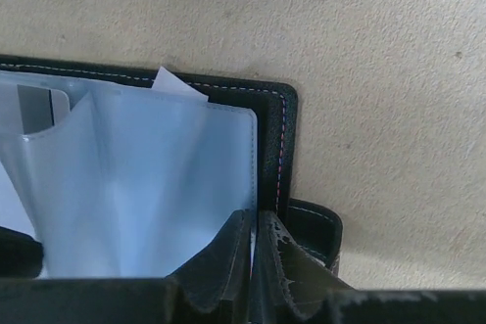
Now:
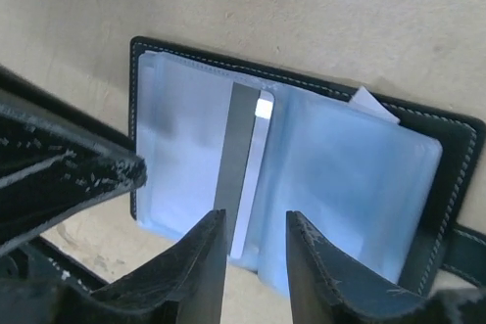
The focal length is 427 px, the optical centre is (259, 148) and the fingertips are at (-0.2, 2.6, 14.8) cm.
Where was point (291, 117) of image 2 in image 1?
[94, 114]
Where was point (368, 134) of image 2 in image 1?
[179, 117]
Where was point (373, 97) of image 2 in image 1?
[176, 77]
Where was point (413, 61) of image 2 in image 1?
[207, 31]
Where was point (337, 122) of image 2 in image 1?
[145, 110]
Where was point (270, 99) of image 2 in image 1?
[65, 98]
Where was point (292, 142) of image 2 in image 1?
[103, 141]
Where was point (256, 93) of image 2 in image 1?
[46, 94]
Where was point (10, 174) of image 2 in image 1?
out of view
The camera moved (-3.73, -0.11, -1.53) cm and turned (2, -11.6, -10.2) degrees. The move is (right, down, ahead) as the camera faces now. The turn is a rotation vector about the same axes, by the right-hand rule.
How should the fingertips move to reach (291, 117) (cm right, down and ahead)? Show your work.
Match in image 1: (94, 114)
Lens distortion: small
Corrected for the turn = (94, 114) rotated by (-2, 11.6, 10.2) degrees = (194, 111)
Parallax in x = 194 - 291 = -97 px
Pixels from centre = 194 - 259 = -65 px
Depth = (focal length × move right - pixels from centre × move ahead) / parallax = (427 × (-3.73) - (-65) × (-1.53)) / (-97) = (-1592.71 - 99.45) / (-97) = -1692.16 / (-97) = 17.4 cm
Right of the camera = (x - centre x) × depth / focal length = (291 - 259) × 17.4 / 427 = 1.3 cm
Down from the camera = (y - centre y) × depth / focal length = (117 - 148) × 17.4 / 427 = -1.3 cm
From the fingertips = (right, down, depth) - fingertips = (1.3, -1.3, 17.4) - (-0.2, 2.6, 14.8) = (1.5, -3.9, 2.6) cm
Between the fingers? no
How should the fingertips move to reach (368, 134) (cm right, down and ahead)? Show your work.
Match in image 1: (179, 117)
Lens distortion: small
Corrected for the turn = (179, 117) rotated by (-2, 11.6, 10.2) degrees = (271, 126)
Parallax in x = 271 - 368 = -97 px
Pixels from centre = 271 - 259 = 12 px
Depth = (focal length × move right - pixels from centre × move ahead) / parallax = (427 × (-3.73) - 12 × (-1.53)) / (-97) = (-1592.71 - (-18.36)) / (-97) = -1574.35 / (-97) = 16.2 cm
Right of the camera = (x - centre x) × depth / focal length = (368 - 259) × 16.2 / 427 = 4.1 cm
Down from the camera = (y - centre y) × depth / focal length = (134 - 148) × 16.2 / 427 = -0.5 cm
From the fingertips = (right, down, depth) - fingertips = (4.1, -0.5, 16.2) - (-0.2, 2.6, 14.8) = (4.3, -3.1, 1.4) cm
Between the fingers? no
